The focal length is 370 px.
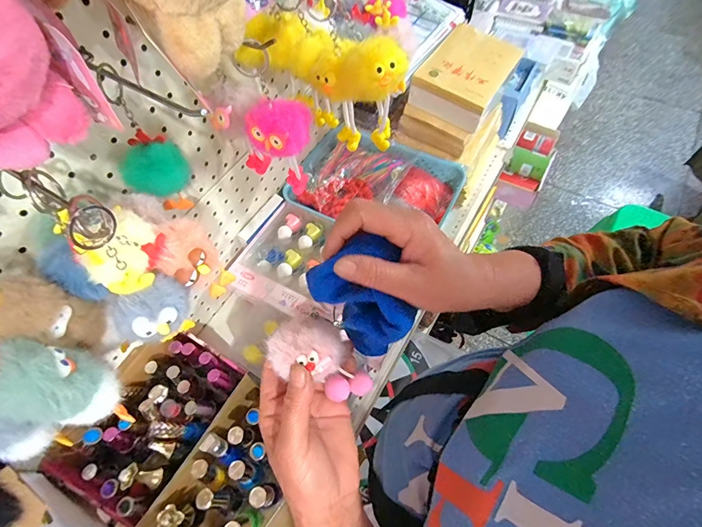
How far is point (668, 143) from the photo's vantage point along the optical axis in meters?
1.747

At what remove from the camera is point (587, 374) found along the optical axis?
9.29 inches

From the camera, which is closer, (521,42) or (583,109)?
(521,42)

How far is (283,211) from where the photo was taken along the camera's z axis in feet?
1.990

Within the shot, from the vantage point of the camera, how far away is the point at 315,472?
0.268m

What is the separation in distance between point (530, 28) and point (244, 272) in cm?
84.4

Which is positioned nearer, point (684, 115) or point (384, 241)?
point (384, 241)

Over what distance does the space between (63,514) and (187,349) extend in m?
0.209

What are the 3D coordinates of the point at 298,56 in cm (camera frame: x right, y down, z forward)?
(-5.4, -21.2, 37.7)

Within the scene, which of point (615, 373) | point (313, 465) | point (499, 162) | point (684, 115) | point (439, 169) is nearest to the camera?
point (615, 373)

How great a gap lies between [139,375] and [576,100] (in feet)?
4.625

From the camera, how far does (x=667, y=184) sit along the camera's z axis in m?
1.621

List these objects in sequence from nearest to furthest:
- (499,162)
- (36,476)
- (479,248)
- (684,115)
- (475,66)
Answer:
1. (36,476)
2. (475,66)
3. (499,162)
4. (479,248)
5. (684,115)

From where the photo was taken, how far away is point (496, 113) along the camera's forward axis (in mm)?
705

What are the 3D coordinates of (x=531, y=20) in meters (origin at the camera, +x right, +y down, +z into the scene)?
(0.420, -0.566, 0.855)

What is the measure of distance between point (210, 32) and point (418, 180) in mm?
498

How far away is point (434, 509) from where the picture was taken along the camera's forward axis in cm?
25.3

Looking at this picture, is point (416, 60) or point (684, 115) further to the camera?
point (684, 115)

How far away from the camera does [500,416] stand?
261 mm

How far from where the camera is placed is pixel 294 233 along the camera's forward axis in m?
0.603

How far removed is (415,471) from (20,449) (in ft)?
1.009

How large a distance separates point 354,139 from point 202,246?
0.224 metres

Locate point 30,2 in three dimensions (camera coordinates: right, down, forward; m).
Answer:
(-0.176, -0.143, 0.201)
